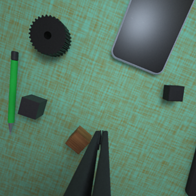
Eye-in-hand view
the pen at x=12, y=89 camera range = 8.2 inches
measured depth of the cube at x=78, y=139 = 7.7 inches
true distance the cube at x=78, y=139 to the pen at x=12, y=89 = 4.6 inches
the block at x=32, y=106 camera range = 7.6 inches
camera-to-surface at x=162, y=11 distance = 6.9 inches
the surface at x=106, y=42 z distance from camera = 7.6 inches
